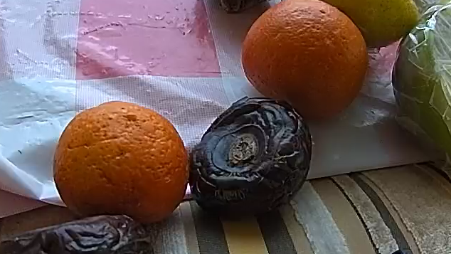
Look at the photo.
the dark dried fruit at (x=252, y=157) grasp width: 34 millimeters.
